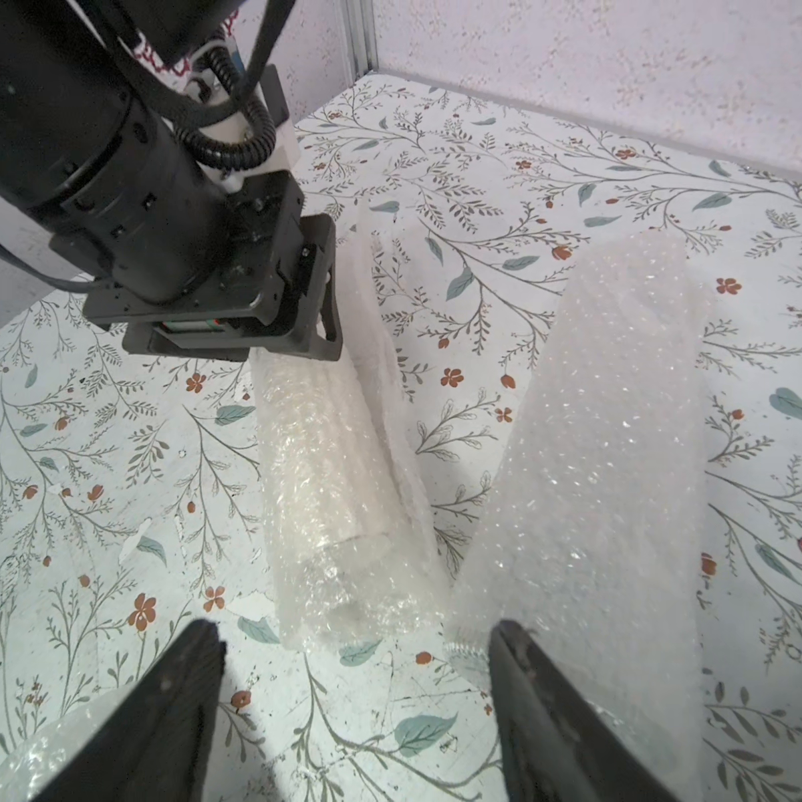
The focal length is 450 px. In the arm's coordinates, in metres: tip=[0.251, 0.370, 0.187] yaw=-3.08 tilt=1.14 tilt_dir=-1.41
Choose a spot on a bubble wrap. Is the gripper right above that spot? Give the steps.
Bubble wrap: at (579, 561)
Where the gripper would land: (425, 720)
Gap right in the picture ≈ 0.072 m
Gap up in the picture ≈ 0.043 m
Picture right, in the arm's axes = (cos(yaw), sin(yaw)) = (cos(-3.08), sin(-3.08)) = (-0.998, -0.062)
Picture up, in the arm's axes = (-sin(yaw), cos(yaw)) = (0.062, -0.998)
Move = gap right × picture right + gap up × picture up = 0.072 × (-0.998, -0.062) + 0.043 × (0.062, -0.998) = (-0.069, -0.047) m
Goal = tip + move = (0.251, 0.370) + (-0.069, -0.047) = (0.182, 0.323) m
Length of the move = √((-0.069)² + (-0.047)²) = 0.083 m
Lined up (within 0.02 m)? 0.083 ≥ 0.02, so no
